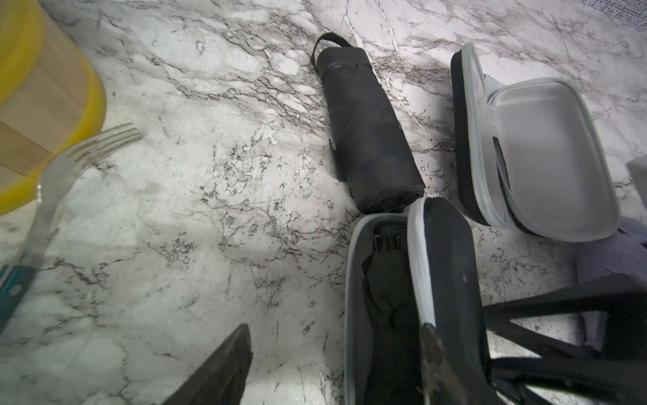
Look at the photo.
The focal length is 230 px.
### Measure how far the empty sleeve located at (546, 158) is from the gripper's fingertips.
~31.2 cm

